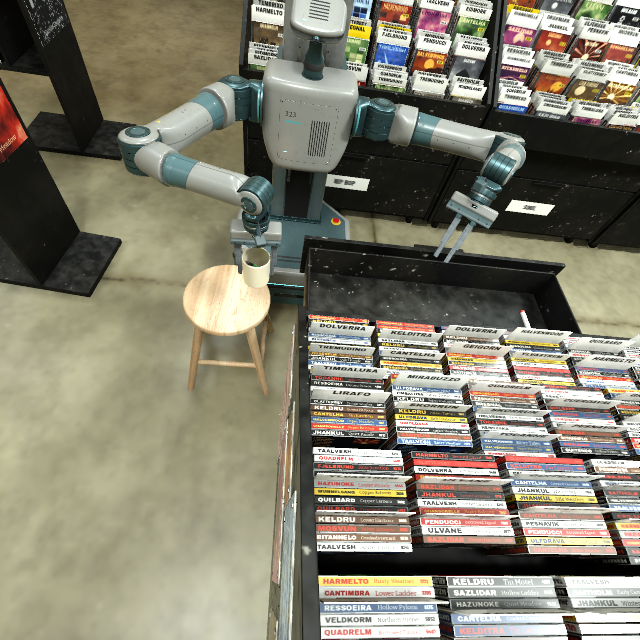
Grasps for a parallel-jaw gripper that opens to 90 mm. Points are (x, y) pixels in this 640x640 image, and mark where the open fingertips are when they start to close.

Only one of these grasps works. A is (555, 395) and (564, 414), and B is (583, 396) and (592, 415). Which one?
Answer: B

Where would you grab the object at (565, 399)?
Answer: [[579, 394], [589, 416]]

